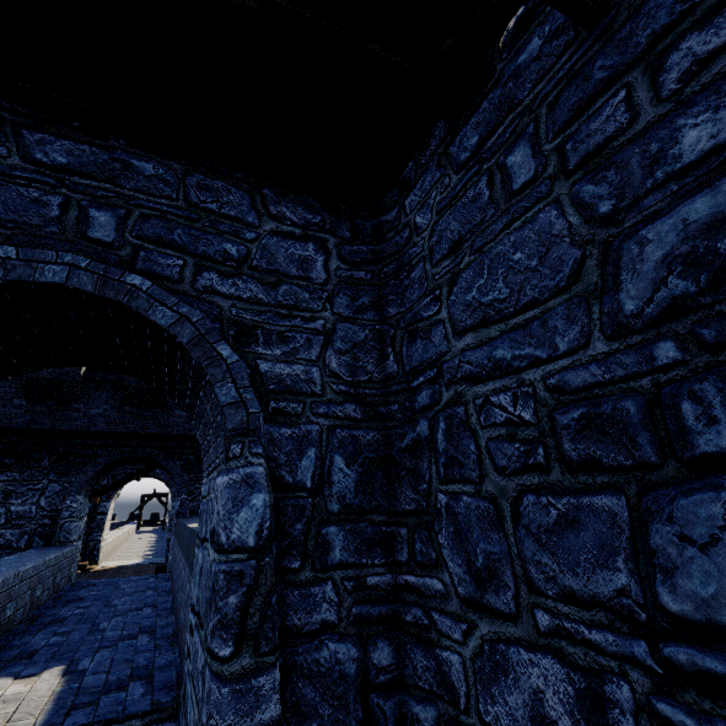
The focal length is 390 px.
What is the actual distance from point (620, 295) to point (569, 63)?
165cm

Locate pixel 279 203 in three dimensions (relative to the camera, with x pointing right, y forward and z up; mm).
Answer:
(-928, 4332, 1762)

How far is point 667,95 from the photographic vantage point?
199cm

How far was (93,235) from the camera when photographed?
11.0 feet

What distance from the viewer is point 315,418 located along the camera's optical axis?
12.2 feet

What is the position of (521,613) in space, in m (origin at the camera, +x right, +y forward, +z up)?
(0.95, 2.38, -1.51)

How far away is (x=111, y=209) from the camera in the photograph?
11.5 ft

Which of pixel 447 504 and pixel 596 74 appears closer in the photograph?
pixel 596 74

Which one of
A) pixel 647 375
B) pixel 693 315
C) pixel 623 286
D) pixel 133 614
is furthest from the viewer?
pixel 133 614

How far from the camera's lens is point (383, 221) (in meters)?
4.63

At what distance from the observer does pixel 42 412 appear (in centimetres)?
1198

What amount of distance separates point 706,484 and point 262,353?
319cm

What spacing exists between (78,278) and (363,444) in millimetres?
2803

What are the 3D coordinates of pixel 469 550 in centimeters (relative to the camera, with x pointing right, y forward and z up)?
(76, 283, -135)

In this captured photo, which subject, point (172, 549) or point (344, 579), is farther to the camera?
point (172, 549)

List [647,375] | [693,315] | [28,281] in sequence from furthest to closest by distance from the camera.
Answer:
[28,281] > [647,375] > [693,315]

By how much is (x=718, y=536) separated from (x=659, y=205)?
151 cm

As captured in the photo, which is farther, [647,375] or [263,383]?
[263,383]

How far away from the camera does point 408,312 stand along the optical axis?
401 cm

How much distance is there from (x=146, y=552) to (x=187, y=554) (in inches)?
896

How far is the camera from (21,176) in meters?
3.25

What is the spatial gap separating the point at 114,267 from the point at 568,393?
3.63 metres

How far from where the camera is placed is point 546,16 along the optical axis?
280cm
